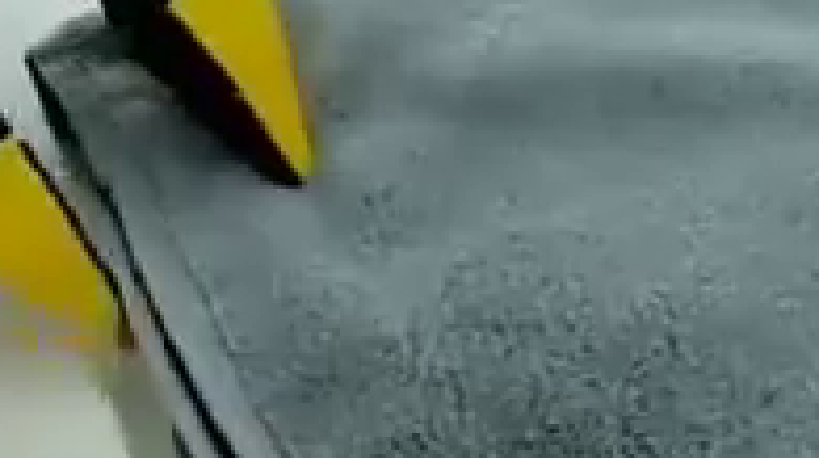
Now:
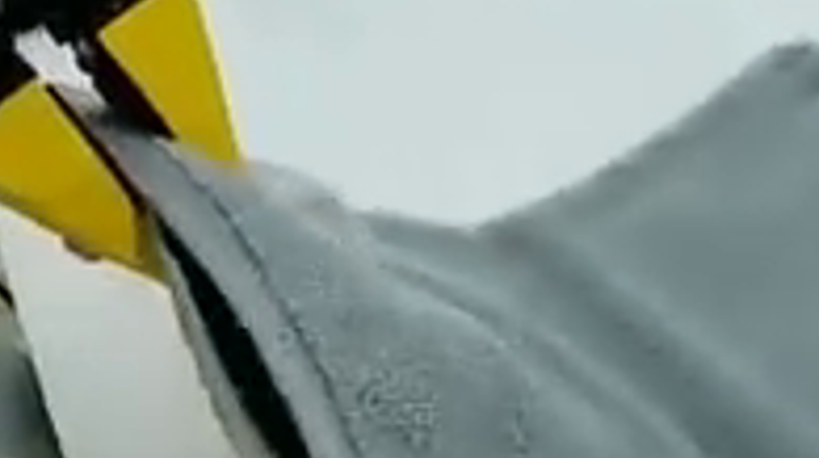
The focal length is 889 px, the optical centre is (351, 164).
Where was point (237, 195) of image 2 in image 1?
moved
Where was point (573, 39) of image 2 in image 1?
out of view
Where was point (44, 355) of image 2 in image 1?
out of view
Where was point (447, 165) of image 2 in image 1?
out of view
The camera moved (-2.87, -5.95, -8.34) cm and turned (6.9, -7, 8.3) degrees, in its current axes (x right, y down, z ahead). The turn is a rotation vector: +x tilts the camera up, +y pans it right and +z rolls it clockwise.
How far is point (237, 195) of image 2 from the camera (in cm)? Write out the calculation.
Match in image 1: it moved, so can't triangulate
Depth ~ 15.4 cm
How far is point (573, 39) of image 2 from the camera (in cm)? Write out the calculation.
Match in image 1: out of view, so can't triangulate
Depth ~ 41.6 cm
